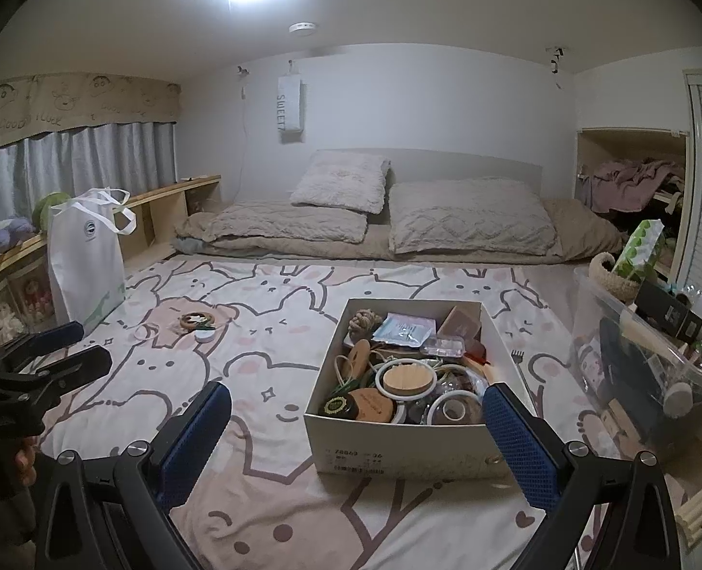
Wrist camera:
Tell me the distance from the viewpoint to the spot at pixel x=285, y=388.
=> 19.2in.
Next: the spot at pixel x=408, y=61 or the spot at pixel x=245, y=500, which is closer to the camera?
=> The spot at pixel x=245, y=500.
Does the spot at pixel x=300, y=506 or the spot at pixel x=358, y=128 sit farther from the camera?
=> The spot at pixel x=358, y=128.
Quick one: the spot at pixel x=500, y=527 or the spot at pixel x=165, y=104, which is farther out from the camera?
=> The spot at pixel x=165, y=104.
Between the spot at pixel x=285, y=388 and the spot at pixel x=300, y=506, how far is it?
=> 9.1in.
